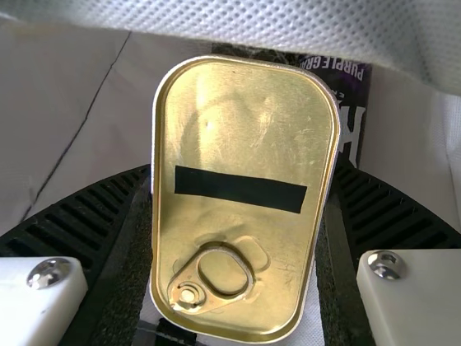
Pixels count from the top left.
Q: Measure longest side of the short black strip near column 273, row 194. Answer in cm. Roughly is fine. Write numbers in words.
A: four centimetres
